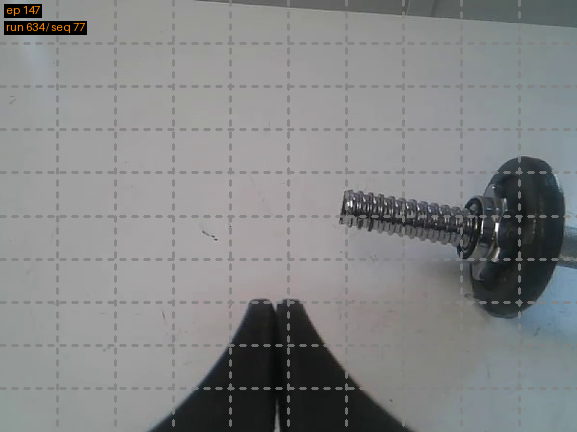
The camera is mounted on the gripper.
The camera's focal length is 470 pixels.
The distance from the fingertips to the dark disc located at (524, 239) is 15.7 cm.
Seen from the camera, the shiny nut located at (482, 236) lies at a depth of 23.8 cm.
